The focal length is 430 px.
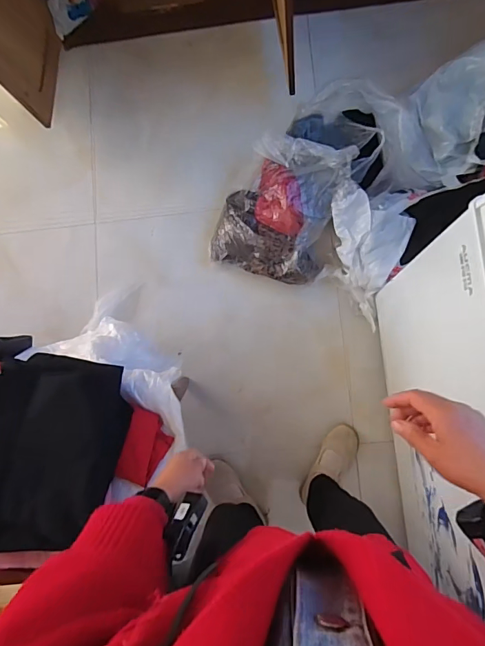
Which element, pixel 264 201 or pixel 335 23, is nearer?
pixel 264 201

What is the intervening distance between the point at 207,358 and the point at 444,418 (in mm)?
1003

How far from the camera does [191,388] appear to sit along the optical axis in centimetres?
136.8

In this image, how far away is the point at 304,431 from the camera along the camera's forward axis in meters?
1.462

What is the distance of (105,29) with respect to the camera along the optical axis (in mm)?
1445

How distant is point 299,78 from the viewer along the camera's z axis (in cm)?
136.6

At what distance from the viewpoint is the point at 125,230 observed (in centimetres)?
140.3

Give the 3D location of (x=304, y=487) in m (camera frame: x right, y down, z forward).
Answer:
(0.181, 0.471, 1.249)

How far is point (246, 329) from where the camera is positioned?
4.607 ft

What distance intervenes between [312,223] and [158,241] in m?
0.498

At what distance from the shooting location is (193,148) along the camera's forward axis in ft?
4.859

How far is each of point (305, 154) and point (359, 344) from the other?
22.78 inches

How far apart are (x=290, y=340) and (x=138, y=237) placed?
596 millimetres

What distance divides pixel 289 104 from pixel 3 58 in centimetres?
80.6

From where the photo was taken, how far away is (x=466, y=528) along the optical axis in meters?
0.418

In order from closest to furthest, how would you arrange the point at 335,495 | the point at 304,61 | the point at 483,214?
the point at 483,214 → the point at 335,495 → the point at 304,61

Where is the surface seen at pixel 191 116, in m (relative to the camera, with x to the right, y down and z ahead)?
(-0.176, -0.727, 1.515)

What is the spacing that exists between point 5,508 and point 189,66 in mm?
1424

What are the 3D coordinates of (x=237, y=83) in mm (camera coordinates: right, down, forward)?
(-16, -822, 1466)

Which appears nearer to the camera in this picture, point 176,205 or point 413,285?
point 413,285

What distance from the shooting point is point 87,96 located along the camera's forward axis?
149.3 cm

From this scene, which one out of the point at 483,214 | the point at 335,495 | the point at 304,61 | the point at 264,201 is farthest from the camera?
the point at 304,61

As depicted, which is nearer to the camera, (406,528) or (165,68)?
(406,528)
